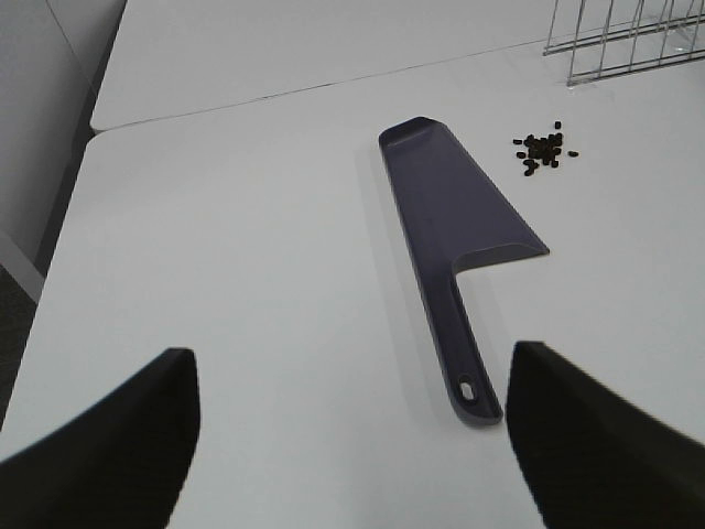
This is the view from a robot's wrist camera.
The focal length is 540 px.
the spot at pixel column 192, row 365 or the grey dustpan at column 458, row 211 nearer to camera The spot at pixel column 192, row 365
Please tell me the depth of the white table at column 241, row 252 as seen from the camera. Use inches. 19.2 in
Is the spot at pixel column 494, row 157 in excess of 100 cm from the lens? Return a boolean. False
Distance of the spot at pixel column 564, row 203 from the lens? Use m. 0.480 m
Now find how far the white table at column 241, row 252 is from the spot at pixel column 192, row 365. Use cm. 37.9 cm
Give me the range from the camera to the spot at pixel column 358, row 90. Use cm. 63.1 cm
